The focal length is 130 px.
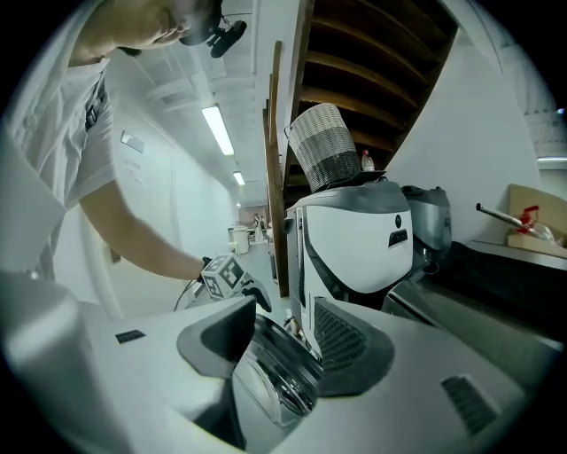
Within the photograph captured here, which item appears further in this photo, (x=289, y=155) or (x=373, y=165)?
(x=289, y=155)

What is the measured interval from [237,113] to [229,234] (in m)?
3.090

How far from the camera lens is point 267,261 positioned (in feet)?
9.952

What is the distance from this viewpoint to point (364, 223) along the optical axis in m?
0.410

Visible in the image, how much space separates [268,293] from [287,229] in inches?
48.03

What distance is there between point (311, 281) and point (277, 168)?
4.022ft

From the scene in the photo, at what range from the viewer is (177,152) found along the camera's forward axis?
4.504 ft

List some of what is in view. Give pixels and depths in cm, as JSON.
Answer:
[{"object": "wicker basket", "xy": [323, 146], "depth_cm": 59.8}]

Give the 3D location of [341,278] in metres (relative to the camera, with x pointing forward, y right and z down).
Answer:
(0.462, 0.217, 0.181)

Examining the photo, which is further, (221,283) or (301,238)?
(301,238)

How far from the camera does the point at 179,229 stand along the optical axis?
1.437 meters

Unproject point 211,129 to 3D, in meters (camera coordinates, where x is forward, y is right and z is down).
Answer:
(1.349, -0.924, -1.302)

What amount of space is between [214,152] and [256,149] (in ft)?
2.946

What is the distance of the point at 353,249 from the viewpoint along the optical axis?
1.414 ft

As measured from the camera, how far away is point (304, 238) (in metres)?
0.636

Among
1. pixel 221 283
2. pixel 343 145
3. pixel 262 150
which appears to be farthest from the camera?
pixel 262 150

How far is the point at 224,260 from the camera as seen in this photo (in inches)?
10.75

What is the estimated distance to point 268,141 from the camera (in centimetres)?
133.9
